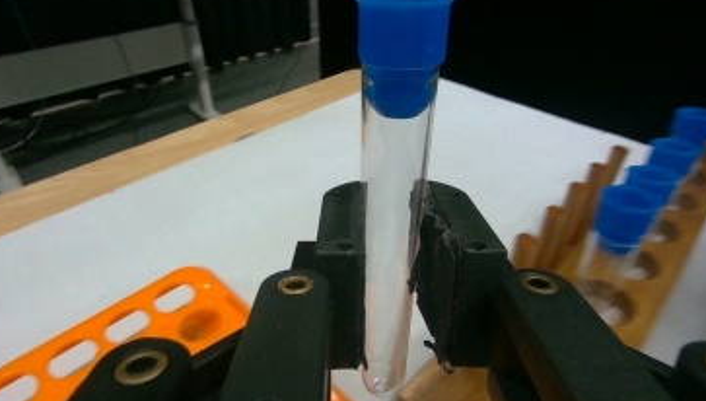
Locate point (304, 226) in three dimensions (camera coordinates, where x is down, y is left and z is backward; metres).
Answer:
(0.020, 0.036, -0.314)

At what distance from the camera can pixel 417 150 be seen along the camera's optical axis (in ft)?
0.231

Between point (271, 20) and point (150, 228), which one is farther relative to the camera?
point (271, 20)

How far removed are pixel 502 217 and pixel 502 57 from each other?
82.5 centimetres

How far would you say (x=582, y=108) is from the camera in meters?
0.920

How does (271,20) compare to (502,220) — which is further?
(271,20)

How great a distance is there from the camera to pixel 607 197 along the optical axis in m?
0.135

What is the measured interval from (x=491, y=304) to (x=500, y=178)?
0.317 m

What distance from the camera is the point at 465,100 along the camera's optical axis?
1.654 feet

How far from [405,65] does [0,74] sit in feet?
5.608

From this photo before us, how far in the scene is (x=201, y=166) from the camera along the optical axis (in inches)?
14.90

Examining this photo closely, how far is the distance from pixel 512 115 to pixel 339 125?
195 mm

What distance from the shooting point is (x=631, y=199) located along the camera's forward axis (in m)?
0.134

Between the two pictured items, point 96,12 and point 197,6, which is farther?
point 197,6

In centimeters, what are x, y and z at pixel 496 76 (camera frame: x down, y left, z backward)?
(-31.0, -36.2, -106.4)

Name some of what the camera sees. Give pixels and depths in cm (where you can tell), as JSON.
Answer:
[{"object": "blue cap", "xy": [405, 53], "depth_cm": 6.1}, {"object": "clear test tube", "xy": [395, 183]}]

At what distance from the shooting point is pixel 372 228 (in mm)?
79

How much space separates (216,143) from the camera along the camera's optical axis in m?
0.452
